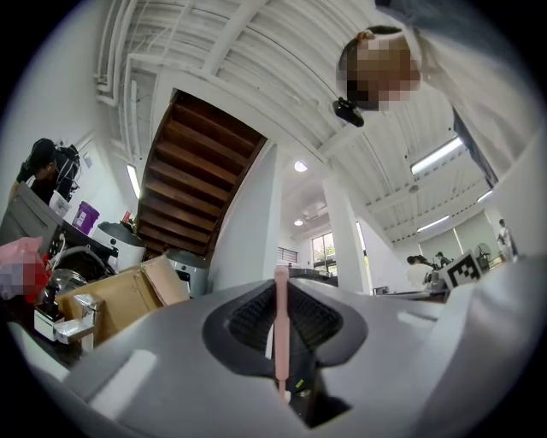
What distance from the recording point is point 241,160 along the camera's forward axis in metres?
1.502

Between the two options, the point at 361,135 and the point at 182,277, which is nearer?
the point at 182,277

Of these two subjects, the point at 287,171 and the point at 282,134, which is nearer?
the point at 282,134

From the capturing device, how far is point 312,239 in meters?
6.293

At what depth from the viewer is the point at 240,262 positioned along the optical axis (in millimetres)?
967

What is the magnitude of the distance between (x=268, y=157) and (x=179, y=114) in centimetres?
118.6

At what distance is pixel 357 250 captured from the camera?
1.047 metres

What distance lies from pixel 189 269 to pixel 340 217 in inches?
62.84

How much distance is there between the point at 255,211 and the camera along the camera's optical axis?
1085 millimetres

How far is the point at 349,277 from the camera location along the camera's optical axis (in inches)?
39.13

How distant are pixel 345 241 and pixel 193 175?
1.940m

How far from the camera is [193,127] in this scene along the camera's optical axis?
1175 millimetres

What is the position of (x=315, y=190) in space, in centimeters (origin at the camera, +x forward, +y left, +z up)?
(500.0, -165.1, 113.6)

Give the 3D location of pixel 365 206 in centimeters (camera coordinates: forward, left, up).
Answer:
(242.2, -193.6, 25.4)

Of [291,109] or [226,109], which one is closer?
[226,109]

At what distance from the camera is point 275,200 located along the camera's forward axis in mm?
960

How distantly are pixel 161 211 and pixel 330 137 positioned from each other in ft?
8.114

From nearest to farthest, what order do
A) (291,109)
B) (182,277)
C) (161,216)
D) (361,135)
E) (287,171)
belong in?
1. (182,277)
2. (291,109)
3. (361,135)
4. (161,216)
5. (287,171)

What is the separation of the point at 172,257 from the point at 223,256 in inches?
23.12

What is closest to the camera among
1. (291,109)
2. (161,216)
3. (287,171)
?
(291,109)

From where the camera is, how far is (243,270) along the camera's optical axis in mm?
875

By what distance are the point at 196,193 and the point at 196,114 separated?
3.236ft

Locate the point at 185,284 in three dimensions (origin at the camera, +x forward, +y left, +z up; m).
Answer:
(0.926, 0.790, -0.582)
